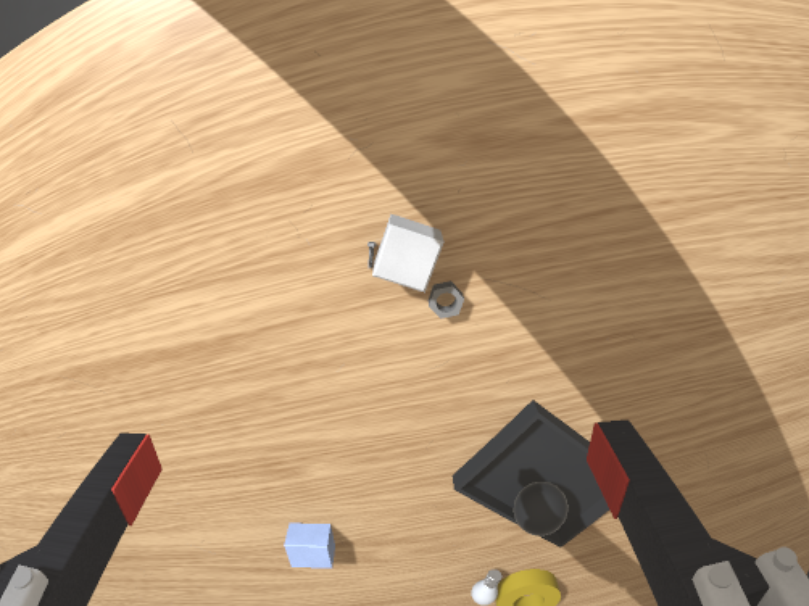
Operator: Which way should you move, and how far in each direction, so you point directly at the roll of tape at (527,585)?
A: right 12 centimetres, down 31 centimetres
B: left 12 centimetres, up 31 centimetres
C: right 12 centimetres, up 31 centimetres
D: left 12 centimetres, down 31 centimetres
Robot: A
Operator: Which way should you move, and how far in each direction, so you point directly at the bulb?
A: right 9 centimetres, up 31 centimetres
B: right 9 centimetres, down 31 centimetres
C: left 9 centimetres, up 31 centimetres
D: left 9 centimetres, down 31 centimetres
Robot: B
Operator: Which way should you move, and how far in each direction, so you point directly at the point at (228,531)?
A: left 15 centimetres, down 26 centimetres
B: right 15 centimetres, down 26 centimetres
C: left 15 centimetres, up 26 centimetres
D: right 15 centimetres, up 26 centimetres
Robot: A
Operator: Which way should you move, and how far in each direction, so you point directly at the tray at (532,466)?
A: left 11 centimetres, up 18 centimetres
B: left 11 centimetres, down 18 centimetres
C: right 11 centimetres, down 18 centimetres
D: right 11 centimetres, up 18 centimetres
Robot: C
